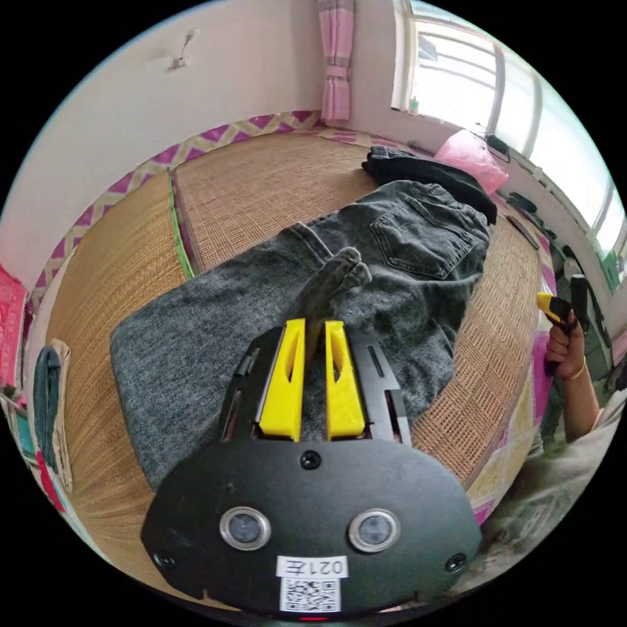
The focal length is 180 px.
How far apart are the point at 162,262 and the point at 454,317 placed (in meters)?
0.70

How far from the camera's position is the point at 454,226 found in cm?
34.0

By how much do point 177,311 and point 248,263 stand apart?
0.15 meters

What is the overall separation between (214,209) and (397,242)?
594mm

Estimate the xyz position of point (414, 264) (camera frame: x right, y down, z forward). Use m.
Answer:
(0.183, -0.102, 0.307)

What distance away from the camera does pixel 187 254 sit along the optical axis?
406 millimetres

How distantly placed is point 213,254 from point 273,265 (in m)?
0.22

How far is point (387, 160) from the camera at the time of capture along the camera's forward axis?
0.52 metres

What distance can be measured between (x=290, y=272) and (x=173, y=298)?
0.22 metres

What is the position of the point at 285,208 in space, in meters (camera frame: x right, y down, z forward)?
(-0.092, -0.334, 0.492)

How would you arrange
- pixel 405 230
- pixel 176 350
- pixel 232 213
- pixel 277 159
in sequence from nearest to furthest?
1. pixel 176 350
2. pixel 405 230
3. pixel 232 213
4. pixel 277 159

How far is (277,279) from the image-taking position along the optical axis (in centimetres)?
29.1

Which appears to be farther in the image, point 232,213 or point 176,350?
point 232,213

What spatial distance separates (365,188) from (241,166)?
72.1 cm

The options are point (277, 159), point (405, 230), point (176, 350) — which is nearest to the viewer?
point (176, 350)

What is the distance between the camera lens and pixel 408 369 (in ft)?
0.68

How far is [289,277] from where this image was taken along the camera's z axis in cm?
29.0

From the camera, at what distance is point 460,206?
1.213ft

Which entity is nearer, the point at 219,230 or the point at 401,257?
the point at 401,257

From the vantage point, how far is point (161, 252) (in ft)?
1.38

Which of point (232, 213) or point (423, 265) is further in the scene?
point (232, 213)

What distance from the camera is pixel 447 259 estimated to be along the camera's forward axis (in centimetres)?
29.6

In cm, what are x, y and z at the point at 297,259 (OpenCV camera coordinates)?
(-3.2, -10.1, 30.0)
